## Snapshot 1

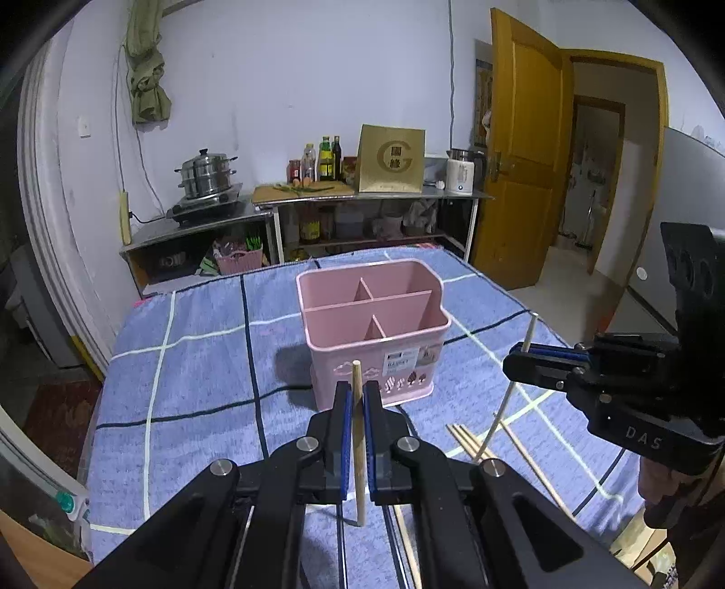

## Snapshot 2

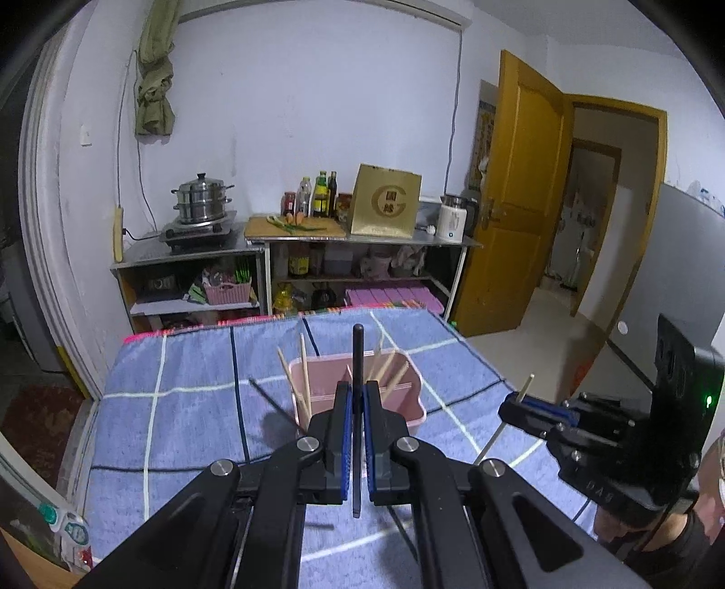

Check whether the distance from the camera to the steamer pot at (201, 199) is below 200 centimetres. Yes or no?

yes

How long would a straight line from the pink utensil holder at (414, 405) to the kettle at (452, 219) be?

Approximately 118.9 centimetres.

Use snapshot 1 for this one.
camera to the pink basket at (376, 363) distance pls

The pink basket at (376, 363) sits about 27.4 centimetres away.

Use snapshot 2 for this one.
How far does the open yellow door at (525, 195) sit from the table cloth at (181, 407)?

Close to 191.2 centimetres.

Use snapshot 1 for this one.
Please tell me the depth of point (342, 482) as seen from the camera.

6.9 centimetres, roughly.

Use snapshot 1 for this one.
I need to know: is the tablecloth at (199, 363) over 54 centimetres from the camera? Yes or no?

no

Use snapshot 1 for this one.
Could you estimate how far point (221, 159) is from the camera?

I'd estimate 100.1 centimetres.

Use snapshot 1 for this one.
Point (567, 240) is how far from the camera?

Maybe 279.0 centimetres.

